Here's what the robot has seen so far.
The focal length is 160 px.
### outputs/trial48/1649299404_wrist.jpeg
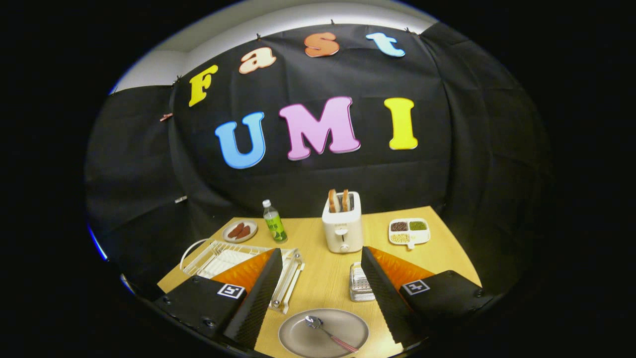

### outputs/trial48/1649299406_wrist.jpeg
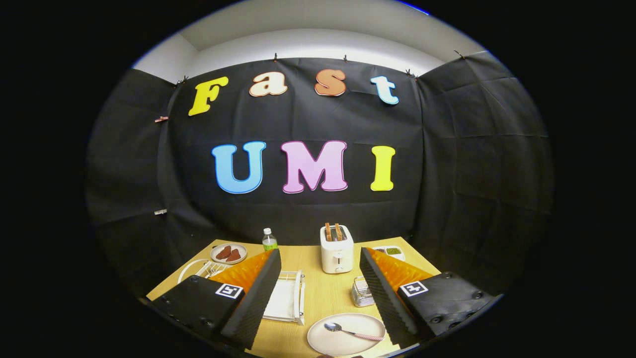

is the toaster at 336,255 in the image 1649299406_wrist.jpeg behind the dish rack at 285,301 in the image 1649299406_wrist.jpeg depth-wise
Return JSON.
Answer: {"answer": true}
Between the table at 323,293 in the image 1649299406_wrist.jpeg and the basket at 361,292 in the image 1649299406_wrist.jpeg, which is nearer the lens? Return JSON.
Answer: {"answer": "basket"}
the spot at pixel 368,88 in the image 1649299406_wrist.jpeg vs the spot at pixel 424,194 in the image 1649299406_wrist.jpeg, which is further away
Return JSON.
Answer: {"answer": "spot at pixel 424,194 in the image 1649299406_wrist.jpeg"}
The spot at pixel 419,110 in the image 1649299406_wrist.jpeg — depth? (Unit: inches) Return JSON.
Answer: {"answer_in": 35.3}
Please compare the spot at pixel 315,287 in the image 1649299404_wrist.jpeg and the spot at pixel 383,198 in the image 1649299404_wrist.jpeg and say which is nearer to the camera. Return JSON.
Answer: {"answer": "spot at pixel 315,287 in the image 1649299404_wrist.jpeg"}
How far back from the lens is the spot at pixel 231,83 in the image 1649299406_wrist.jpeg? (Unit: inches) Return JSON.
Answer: {"answer_in": 27.3}
